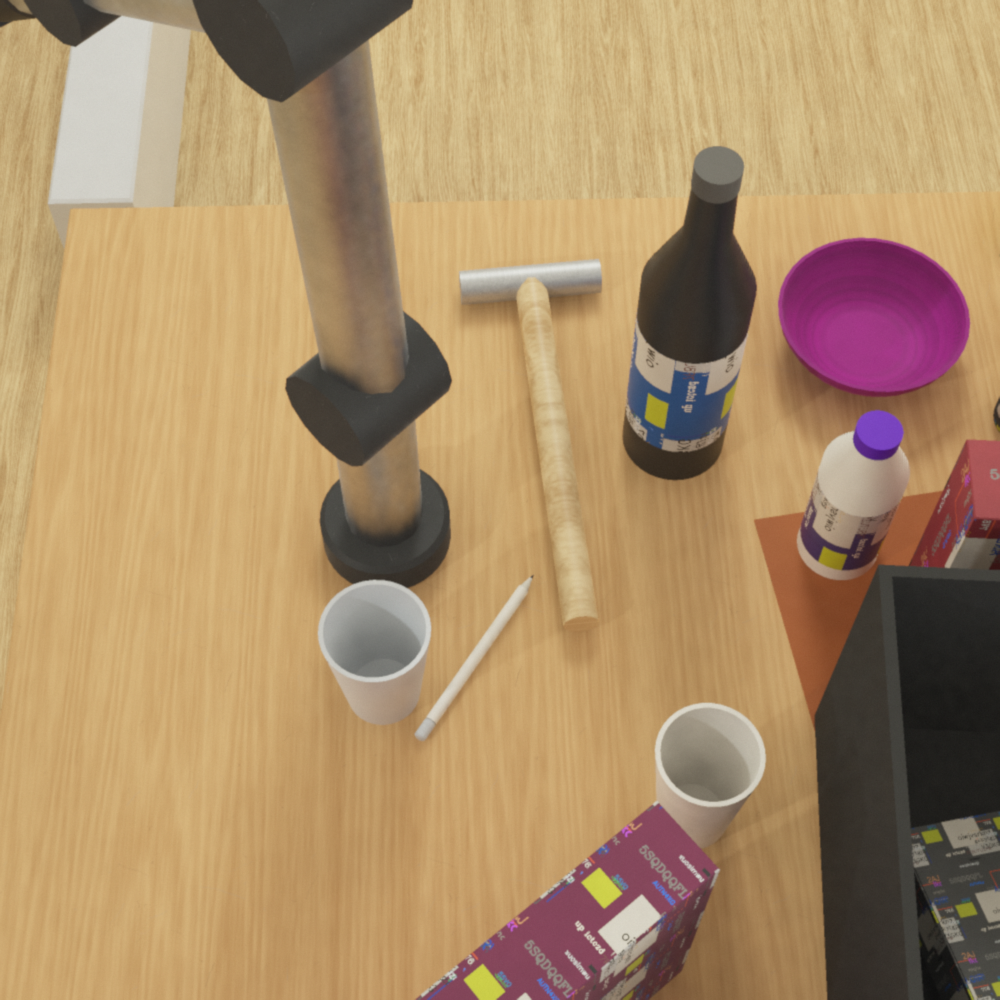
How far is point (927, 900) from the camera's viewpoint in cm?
99.2

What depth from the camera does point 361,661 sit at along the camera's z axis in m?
1.13

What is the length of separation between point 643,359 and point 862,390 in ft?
0.64

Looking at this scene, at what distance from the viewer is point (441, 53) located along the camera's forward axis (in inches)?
99.30

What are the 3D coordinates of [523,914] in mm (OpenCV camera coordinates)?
(12, 213, 845)

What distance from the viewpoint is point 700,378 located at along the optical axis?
110.3 centimetres

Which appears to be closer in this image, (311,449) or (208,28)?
(208,28)

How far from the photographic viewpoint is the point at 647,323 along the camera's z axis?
1.08 m

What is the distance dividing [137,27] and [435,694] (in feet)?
4.64

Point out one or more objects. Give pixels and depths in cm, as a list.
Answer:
- pen (472, 661): 113.5 cm
- bottle (854, 498): 108.3 cm

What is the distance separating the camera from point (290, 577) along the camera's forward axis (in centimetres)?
117.7

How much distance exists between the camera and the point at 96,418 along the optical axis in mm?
1245

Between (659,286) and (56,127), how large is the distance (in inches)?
64.54

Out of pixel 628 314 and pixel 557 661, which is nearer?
pixel 557 661

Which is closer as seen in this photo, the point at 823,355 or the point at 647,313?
the point at 647,313

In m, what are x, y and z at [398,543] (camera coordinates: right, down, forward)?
(-0.071, 0.030, 1.150)

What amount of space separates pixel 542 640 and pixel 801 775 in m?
0.20

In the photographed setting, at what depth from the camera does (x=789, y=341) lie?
4.035ft
